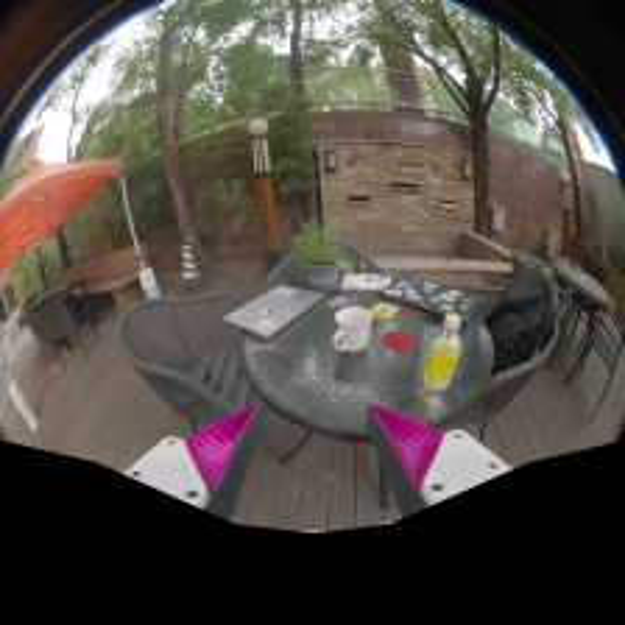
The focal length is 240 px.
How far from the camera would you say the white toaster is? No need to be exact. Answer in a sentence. This photo doesn't show any white toaster.
